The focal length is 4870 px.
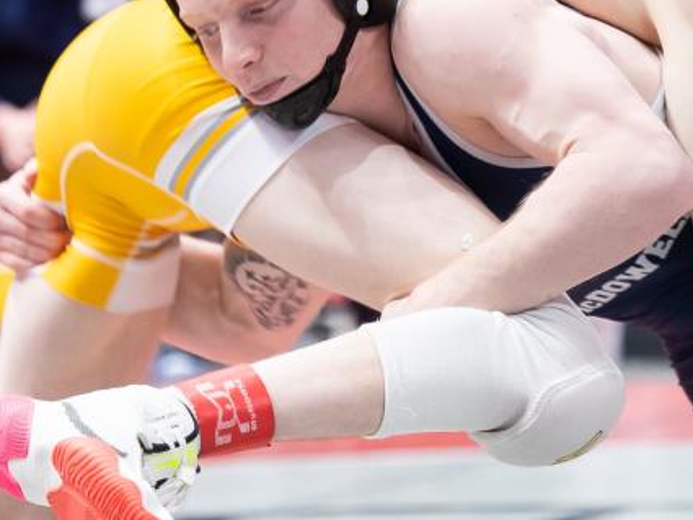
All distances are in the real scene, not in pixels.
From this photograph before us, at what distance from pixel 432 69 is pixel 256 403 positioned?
0.65 meters

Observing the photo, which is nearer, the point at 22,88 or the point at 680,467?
the point at 680,467

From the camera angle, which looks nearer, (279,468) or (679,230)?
(679,230)

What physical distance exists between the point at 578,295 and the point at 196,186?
50 cm

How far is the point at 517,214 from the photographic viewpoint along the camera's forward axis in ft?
16.9

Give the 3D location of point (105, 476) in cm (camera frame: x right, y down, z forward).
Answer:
(-22, 20, 454)

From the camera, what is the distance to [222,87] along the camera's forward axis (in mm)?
5606

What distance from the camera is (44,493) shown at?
4.74 m

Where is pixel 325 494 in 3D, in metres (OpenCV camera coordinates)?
(-0.05, 0.52, 10.77)

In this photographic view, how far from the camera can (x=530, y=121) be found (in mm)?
5208

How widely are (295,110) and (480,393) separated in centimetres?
63

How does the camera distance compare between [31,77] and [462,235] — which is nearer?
[462,235]

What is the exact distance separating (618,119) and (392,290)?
38cm

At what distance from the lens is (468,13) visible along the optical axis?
5268 millimetres

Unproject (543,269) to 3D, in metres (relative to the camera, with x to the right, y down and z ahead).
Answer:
(0.21, 0.01, 5.10)

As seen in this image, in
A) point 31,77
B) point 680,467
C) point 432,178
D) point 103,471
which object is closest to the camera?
point 103,471

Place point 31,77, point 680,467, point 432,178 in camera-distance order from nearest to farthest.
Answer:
1. point 432,178
2. point 680,467
3. point 31,77

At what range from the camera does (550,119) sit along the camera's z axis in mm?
5177

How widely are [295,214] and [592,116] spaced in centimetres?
45

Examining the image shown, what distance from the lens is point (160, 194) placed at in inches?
230

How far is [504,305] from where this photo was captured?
5106 mm

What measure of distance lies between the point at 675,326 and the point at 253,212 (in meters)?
0.74

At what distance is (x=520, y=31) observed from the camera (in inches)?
206
